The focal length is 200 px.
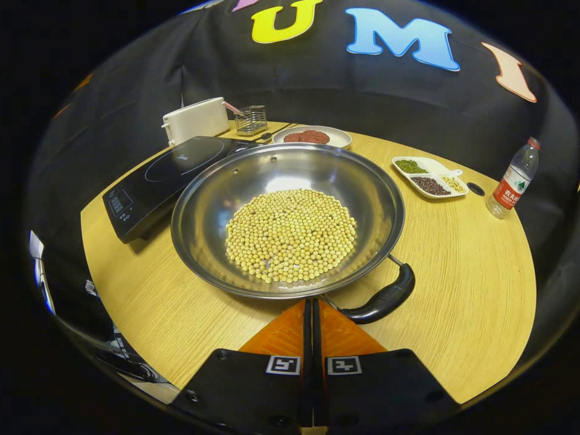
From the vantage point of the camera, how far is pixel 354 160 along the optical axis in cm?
25.9

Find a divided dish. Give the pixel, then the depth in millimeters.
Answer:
(429, 178), 326 millimeters

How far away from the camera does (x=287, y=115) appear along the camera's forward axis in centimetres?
66.1

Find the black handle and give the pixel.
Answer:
(380, 299)

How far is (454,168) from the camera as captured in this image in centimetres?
38.1

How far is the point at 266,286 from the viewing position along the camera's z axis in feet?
0.64

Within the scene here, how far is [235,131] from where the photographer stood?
0.62 m

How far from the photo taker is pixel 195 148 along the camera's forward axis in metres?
0.40

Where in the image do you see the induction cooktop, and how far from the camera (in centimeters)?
[160, 181], 29.8 centimeters

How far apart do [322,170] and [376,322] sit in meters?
0.25

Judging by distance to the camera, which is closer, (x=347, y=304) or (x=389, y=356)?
(x=389, y=356)

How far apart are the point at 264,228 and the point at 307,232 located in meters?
0.06

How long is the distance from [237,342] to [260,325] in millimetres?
34

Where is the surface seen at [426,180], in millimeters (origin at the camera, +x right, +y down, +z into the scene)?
(278, -90, 321)

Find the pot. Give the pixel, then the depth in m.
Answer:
[287,217], 0.262 m

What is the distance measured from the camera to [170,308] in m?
0.18

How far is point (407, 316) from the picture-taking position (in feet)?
0.51

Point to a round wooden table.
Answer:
(468, 290)

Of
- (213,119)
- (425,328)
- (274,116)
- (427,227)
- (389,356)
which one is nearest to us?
(389,356)

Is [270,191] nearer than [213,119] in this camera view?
Yes

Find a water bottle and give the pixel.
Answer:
[513,181]

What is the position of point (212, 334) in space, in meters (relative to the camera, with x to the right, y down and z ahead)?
(-0.088, 0.140, 0.161)

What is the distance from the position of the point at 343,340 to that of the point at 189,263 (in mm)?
141
